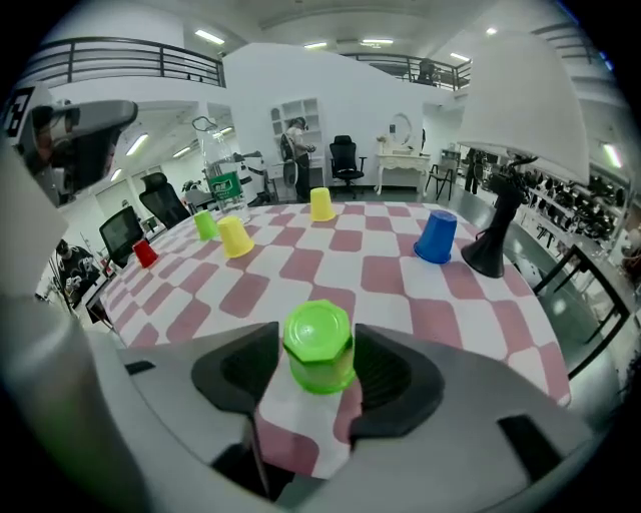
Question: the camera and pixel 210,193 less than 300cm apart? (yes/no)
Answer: yes

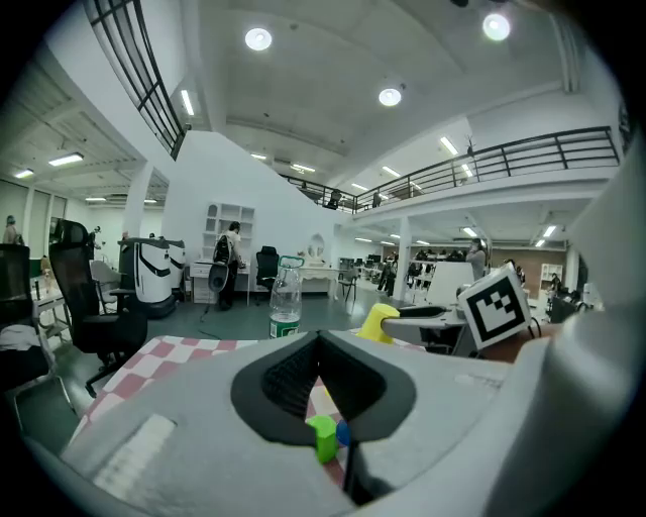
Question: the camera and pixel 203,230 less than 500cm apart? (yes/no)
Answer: yes

